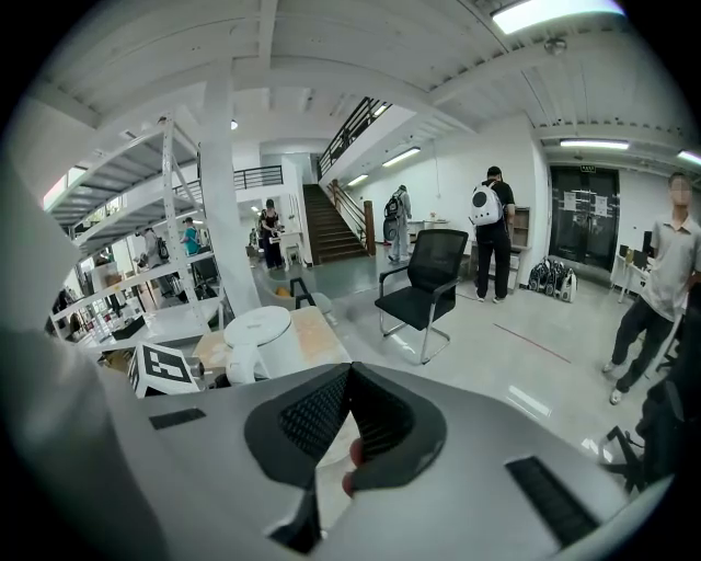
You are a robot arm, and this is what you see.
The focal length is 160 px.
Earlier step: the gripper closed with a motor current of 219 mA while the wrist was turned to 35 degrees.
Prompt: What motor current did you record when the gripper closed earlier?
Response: 219 mA

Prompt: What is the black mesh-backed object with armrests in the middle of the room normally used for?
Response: Sitting on

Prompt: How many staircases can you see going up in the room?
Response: One

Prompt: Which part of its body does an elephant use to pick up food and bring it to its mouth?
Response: An elephant uses its trunk to pick up food.

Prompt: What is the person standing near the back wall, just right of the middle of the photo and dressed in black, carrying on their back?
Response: It is a white and black backpack.

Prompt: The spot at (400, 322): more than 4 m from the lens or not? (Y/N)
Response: N

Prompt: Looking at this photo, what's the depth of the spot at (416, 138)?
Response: 2.67 m

